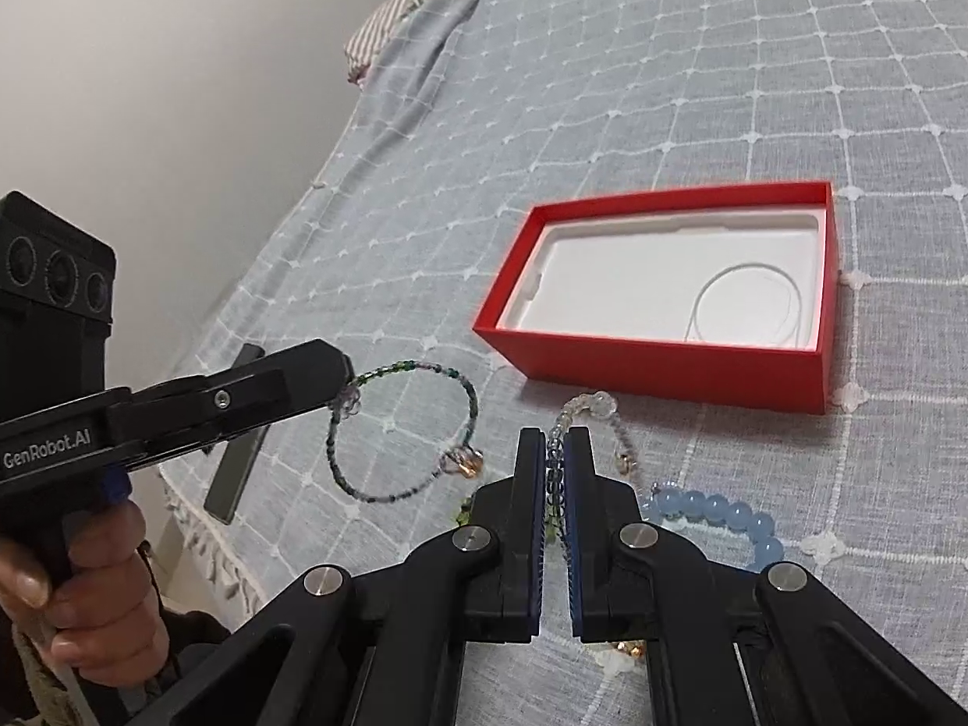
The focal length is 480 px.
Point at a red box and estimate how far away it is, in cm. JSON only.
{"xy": [689, 231], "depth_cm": 23.6}
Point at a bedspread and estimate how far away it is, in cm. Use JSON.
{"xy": [902, 65], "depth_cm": 28.8}
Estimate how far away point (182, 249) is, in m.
1.235
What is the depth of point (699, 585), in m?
0.064
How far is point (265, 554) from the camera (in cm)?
29.8
